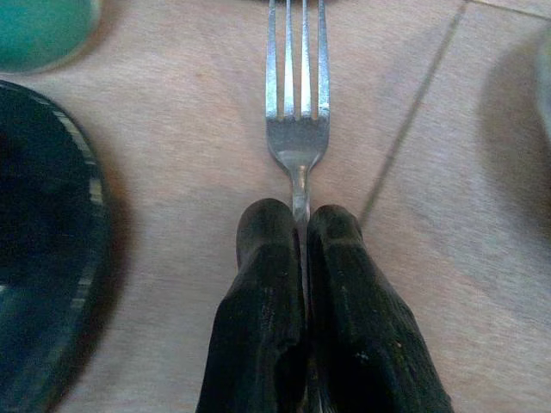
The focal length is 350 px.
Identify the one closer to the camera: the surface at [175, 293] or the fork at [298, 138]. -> surface at [175, 293]
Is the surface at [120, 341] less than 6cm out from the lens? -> no
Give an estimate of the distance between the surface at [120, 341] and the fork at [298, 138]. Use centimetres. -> 9.0
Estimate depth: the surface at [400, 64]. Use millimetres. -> 146
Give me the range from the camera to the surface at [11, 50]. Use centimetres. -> 13.3
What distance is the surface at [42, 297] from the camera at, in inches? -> 3.7
